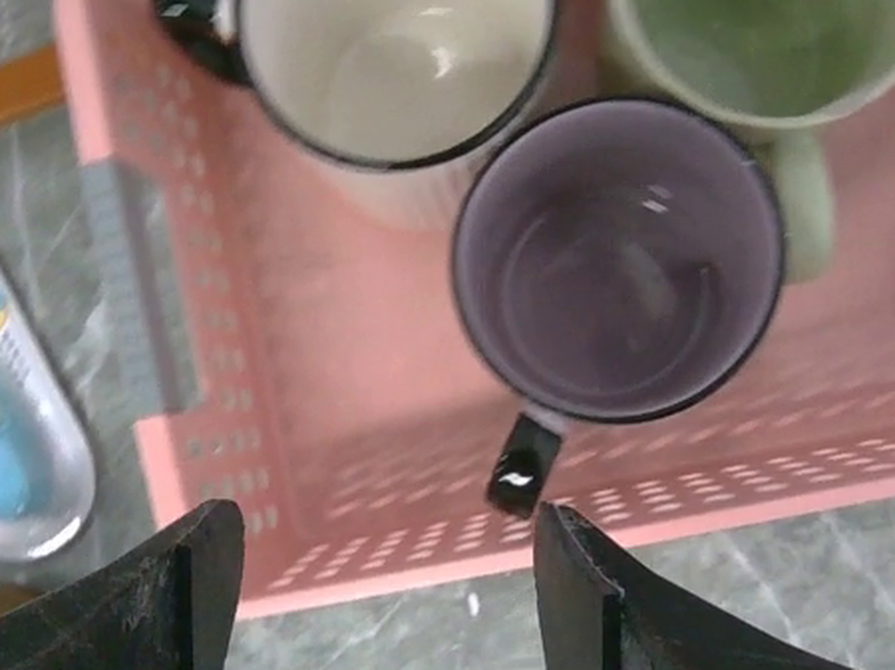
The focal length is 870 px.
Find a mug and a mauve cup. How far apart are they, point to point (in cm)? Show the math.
Mug: pixel (382, 42), depth ≈ 25.4 cm
Mauve cup: pixel (617, 247), depth ≈ 30.4 cm
Difference across the image ≈ 9.5 cm
Depth difference = 30.4 − 25.4 = 5.0 cm
Straight-line distance = √(difference across the image² + depth difference²) = √(9.5² + 5.0²) = 10.7 cm
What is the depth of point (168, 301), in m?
0.277
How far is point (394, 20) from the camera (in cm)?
25.0
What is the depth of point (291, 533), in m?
0.319
